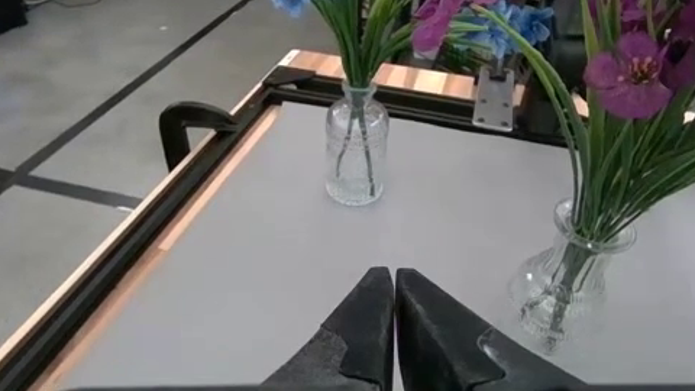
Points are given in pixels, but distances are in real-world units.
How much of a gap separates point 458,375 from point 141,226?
0.451m

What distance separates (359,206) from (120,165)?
6.032 ft

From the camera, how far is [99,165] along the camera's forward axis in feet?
6.686

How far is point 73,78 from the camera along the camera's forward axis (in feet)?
8.793

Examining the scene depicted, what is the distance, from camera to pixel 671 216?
1.651 ft

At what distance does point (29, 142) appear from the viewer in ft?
7.108

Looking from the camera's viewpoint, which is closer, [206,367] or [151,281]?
[206,367]

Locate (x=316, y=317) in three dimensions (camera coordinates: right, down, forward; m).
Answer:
(-0.026, 0.104, 0.393)

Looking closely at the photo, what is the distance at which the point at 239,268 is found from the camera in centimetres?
43.3

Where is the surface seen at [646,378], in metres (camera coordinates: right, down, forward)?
(0.233, 0.143, 0.356)

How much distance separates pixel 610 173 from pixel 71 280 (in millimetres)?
413

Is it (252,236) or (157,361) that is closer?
(157,361)

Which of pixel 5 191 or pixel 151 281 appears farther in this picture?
pixel 5 191

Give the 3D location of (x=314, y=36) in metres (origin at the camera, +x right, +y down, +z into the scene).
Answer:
(-0.224, -1.083, 3.244)

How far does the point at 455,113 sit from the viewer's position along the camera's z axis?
64.2 centimetres

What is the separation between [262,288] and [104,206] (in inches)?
65.57

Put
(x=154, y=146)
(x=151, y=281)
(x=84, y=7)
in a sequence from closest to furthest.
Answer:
(x=151, y=281) → (x=154, y=146) → (x=84, y=7)

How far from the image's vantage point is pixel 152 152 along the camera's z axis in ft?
6.973

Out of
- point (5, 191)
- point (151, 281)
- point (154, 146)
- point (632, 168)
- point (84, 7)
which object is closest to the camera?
point (632, 168)

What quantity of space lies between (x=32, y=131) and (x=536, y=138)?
7.916 feet

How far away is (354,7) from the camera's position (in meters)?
0.404

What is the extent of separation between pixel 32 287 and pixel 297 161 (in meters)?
1.401

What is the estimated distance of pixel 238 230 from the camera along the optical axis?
18.58 inches
